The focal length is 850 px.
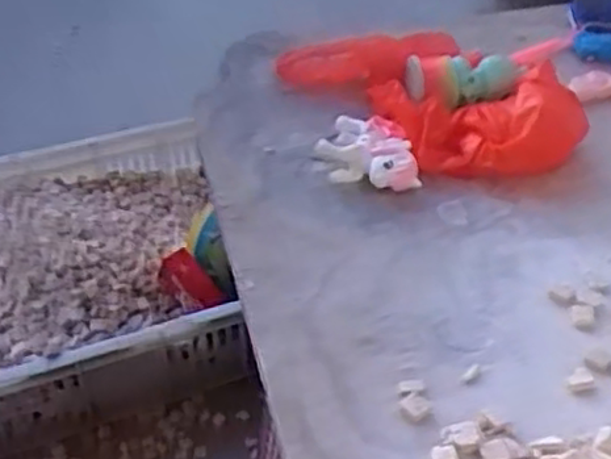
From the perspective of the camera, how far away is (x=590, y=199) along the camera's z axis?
2.288 ft

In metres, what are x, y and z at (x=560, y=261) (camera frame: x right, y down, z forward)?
(0.193, 0.024, 0.634)

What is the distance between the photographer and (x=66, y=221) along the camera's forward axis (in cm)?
114.0

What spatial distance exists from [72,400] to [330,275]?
53.8 centimetres

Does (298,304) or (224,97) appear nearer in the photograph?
(298,304)

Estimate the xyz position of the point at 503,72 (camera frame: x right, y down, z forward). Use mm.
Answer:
(177, -139, 740)

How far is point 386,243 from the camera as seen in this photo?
2.149ft

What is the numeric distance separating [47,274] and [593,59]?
671 mm

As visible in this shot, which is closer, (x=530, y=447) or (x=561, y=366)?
(x=530, y=447)

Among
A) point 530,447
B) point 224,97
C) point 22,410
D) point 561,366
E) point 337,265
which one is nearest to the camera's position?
point 530,447

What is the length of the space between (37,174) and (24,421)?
0.359m

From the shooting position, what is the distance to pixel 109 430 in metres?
1.096

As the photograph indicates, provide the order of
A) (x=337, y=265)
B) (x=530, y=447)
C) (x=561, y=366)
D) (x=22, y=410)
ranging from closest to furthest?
(x=530, y=447) → (x=561, y=366) → (x=337, y=265) → (x=22, y=410)

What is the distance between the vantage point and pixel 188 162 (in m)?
1.299

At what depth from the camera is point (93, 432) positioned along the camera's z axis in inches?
42.64

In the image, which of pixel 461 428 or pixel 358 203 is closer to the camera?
pixel 461 428

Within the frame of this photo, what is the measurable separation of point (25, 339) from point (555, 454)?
687mm

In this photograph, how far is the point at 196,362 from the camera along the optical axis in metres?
1.095

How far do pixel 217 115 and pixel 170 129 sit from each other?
0.526 m

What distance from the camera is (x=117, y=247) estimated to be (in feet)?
3.620

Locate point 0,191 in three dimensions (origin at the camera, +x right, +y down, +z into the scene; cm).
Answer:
(-40.7, -5.2, 118.7)

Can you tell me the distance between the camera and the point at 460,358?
0.566 metres

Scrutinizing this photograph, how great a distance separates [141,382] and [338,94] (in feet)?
1.572
